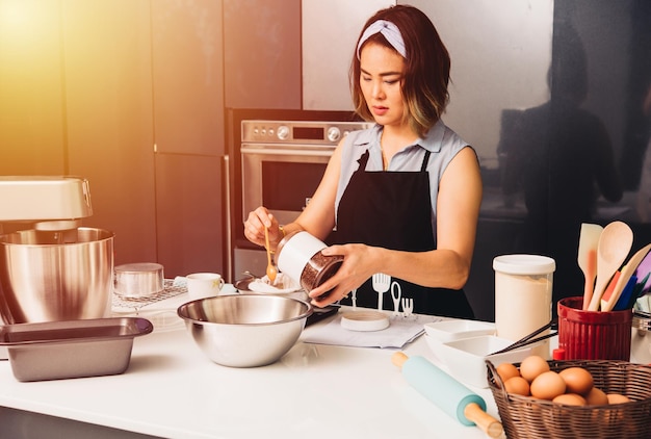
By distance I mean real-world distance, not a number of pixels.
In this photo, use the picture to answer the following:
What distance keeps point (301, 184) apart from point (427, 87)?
126 cm

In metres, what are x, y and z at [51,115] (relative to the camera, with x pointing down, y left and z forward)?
(-0.47, 1.25, 3.67)

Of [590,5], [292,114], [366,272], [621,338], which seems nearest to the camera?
[621,338]

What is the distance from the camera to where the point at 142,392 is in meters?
1.39

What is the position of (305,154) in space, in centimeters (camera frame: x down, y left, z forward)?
(-27, 8, 334)

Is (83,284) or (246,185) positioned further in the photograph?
(246,185)

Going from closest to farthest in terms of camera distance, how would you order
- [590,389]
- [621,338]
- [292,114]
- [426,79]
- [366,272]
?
[590,389]
[621,338]
[366,272]
[426,79]
[292,114]

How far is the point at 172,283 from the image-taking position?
2.22 m

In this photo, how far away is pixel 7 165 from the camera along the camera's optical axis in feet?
11.8

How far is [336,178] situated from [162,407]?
129 centimetres

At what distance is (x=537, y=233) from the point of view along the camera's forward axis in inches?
113

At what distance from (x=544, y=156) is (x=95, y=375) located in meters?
1.89

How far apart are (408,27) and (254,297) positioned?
0.94 m

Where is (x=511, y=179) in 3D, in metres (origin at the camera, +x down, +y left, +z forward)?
(-0.14, -0.67, 2.90)

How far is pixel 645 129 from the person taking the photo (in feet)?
8.85

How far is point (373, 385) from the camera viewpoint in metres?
1.41

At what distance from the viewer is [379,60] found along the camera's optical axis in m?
2.22

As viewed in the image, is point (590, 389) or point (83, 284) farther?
point (83, 284)

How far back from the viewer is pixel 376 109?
2270 mm

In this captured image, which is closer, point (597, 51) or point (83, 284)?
point (83, 284)

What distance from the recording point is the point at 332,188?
8.18 feet

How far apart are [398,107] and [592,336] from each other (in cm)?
107

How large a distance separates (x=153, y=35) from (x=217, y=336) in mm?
2448
